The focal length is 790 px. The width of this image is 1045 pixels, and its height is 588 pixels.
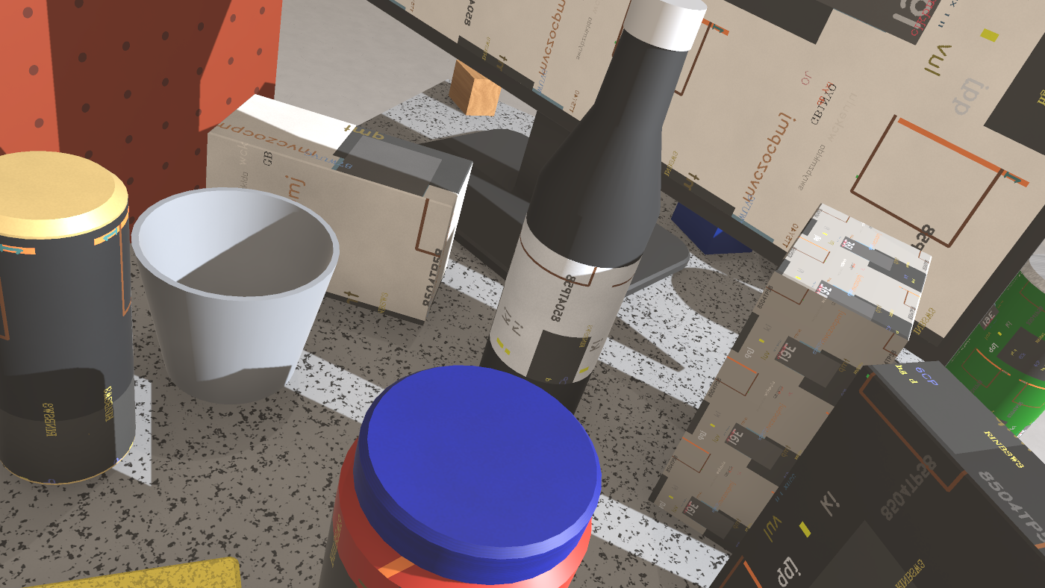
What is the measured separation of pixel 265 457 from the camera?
1.218ft

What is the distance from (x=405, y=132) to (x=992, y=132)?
44.3 cm

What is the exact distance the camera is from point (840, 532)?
0.908 feet

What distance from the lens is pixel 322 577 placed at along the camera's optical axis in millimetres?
239

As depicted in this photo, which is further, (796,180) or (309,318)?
(796,180)

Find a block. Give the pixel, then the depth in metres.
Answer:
(473, 91), 0.722 metres

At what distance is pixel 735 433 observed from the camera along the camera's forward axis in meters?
0.37

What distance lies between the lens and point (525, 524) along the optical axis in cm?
19.9

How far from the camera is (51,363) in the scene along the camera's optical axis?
0.949 ft

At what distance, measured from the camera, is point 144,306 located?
429 mm

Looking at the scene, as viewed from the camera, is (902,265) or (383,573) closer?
(383,573)

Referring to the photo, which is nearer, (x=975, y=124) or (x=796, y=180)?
(x=975, y=124)

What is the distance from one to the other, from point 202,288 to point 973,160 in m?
0.40

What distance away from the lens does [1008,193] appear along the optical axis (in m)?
0.39

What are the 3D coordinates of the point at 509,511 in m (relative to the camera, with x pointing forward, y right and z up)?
(0.201, -0.003, -0.056)

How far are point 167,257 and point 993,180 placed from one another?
41.2cm

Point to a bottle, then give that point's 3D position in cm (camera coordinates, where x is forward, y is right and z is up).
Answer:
[593,212], at (34.7, 3.1, 3.6)

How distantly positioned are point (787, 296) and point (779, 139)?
6.55 inches

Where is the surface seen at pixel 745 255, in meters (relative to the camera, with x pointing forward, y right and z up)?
(0.660, 0.187, 0.032)
